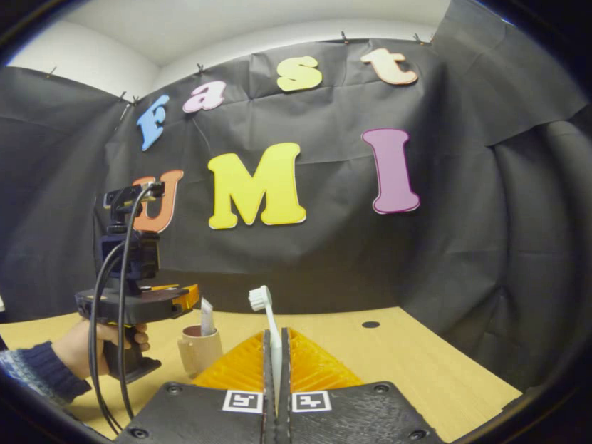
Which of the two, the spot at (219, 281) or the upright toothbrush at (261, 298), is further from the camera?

The spot at (219, 281) is farther.

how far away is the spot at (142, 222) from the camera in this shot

88.4cm, roughly.

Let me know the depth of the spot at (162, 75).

Somewhere near 141.2cm.

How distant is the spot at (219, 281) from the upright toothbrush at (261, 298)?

Roughly 69.6cm in a straight line.

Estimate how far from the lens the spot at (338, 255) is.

About 70.7cm.

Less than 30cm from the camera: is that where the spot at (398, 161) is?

No

